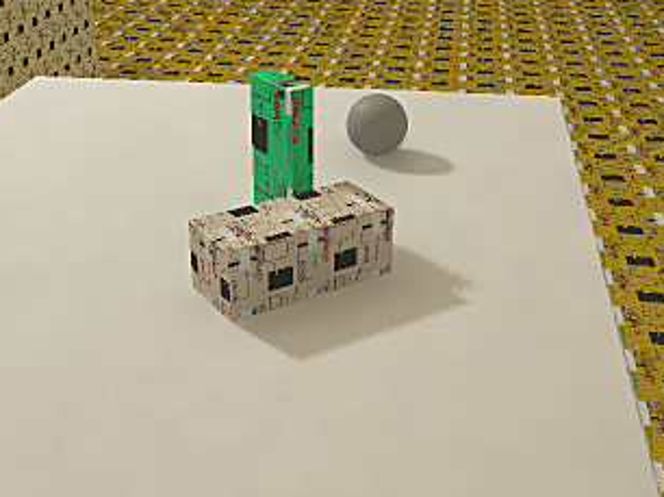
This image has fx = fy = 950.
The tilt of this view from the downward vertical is 63 degrees.
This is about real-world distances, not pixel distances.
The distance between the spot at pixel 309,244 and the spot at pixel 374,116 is 25.4 centimetres.
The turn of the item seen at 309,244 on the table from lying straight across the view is 33 degrees.
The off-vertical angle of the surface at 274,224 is 90 degrees.
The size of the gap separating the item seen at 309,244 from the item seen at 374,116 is 16.1 centimetres.
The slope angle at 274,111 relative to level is 90 degrees.
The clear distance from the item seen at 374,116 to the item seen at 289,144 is 11.6 centimetres.
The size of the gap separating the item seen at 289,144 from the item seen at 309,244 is 3.5 centimetres.
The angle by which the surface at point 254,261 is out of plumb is 0 degrees.
